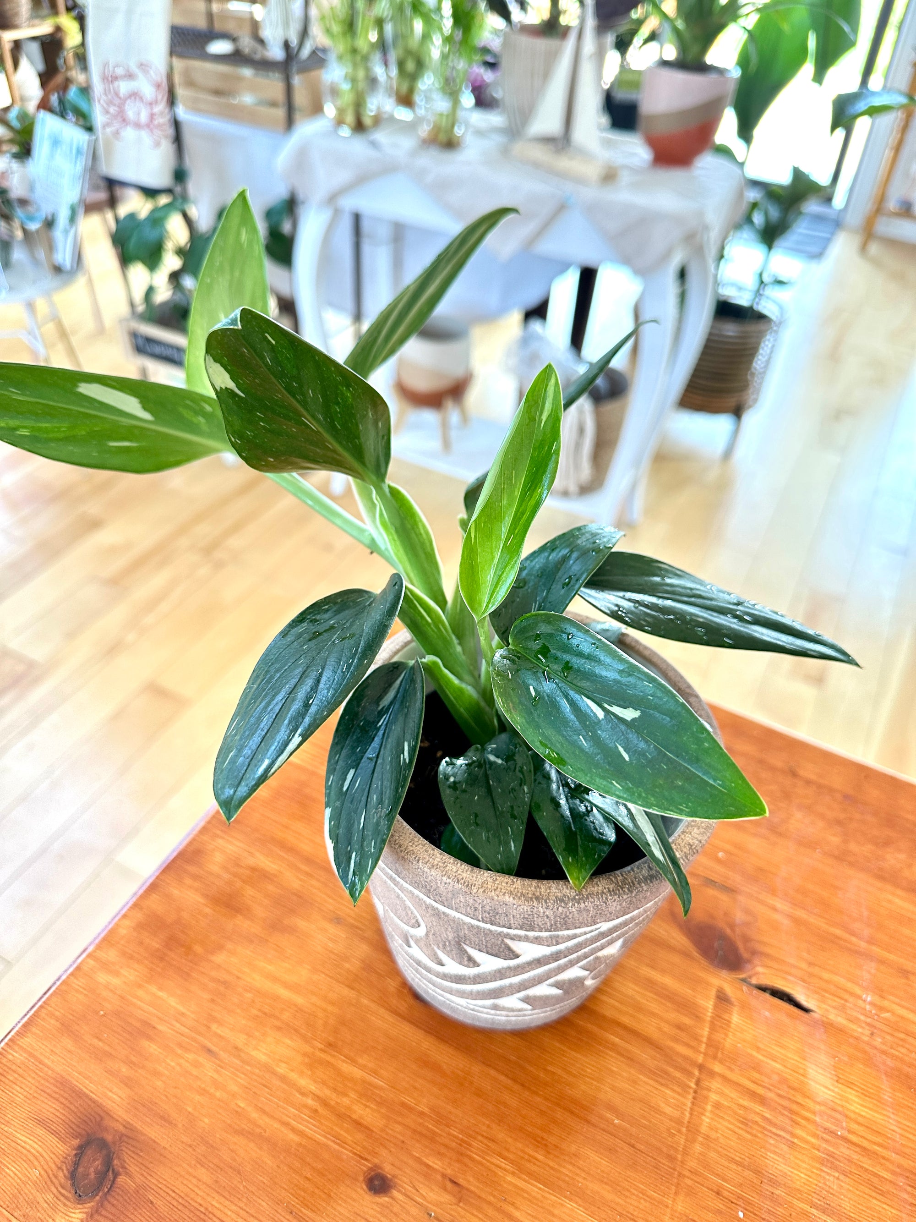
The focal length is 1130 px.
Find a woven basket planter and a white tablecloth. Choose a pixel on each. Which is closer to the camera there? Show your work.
Woven basket planter: at (733, 359), depth ≈ 243.2 cm
White tablecloth: at (530, 189), depth ≈ 180.5 cm
Depths: 180.5 < 243.2
Closer: white tablecloth
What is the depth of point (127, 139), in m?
2.234
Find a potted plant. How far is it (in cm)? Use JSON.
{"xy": [746, 310], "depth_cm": 247.1}
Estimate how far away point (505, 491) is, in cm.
71.6
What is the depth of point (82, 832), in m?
1.684
